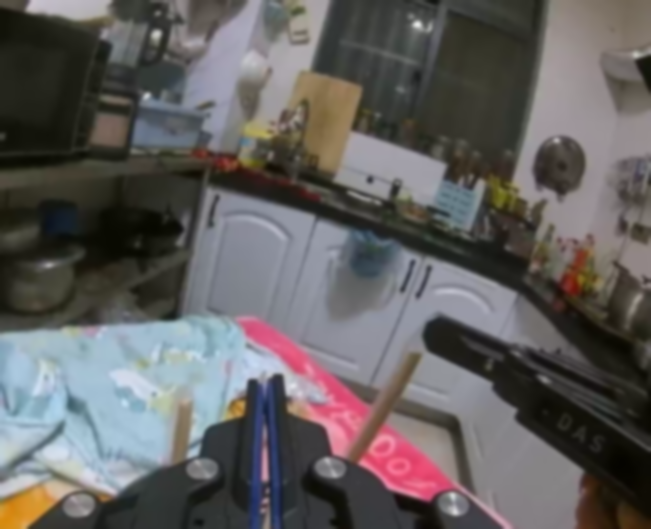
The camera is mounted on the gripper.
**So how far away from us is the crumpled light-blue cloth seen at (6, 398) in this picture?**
The camera is 27 centimeters from the crumpled light-blue cloth seen at (6, 398).

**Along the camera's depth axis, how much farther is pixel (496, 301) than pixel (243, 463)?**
Something like 130 centimeters.

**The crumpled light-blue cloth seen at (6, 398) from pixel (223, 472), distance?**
I'd say 37 centimeters.

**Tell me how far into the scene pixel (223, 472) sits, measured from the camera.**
About 7 centimeters.

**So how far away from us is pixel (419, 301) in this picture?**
Estimated at 141 centimeters.

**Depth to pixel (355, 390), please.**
I'd say 154 centimeters.

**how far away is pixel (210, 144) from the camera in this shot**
Maybe 161 centimeters.

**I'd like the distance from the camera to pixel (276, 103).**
Estimated at 183 centimeters.

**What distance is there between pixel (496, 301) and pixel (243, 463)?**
Looks like 147 centimeters.

